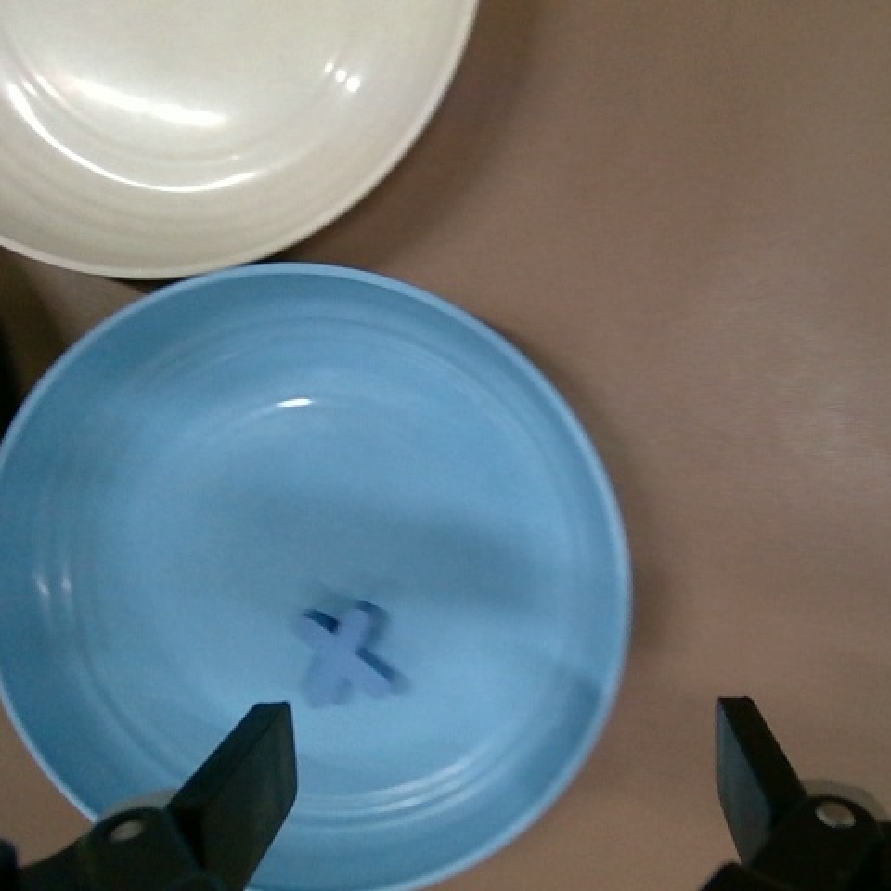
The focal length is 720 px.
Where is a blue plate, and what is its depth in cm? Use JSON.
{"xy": [283, 455], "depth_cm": 23.5}
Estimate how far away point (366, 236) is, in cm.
23.2
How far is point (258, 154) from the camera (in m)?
0.225
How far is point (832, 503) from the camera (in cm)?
23.8
